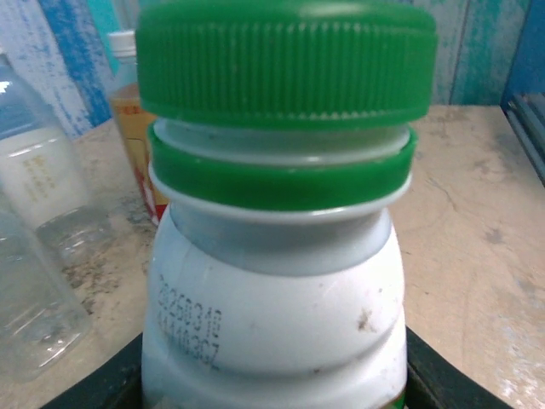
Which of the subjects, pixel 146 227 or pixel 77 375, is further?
pixel 146 227

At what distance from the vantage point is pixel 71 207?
30.6 centimetres

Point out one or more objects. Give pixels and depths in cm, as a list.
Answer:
- table (477, 239): 29.0 cm
- plank wall (477, 43): 53.3 cm

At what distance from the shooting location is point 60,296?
0.751 feet

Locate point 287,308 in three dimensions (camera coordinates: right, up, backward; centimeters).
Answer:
(0.2, -1.3, -4.3)

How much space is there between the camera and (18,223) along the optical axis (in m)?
0.207

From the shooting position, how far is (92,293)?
0.940 feet

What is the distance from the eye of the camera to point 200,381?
0.157 feet

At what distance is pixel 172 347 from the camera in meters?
0.051

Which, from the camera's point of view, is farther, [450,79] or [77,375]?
[450,79]

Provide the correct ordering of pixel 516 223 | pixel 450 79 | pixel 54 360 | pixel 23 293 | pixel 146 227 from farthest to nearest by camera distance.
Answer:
1. pixel 450 79
2. pixel 146 227
3. pixel 516 223
4. pixel 54 360
5. pixel 23 293

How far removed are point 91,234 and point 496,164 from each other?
451mm

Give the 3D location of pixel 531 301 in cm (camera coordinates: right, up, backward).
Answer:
(18.3, -6.8, -23.4)

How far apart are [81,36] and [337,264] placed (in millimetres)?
756

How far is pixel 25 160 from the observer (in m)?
0.263

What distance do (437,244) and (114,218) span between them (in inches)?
13.33

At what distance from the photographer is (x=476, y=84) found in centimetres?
56.8
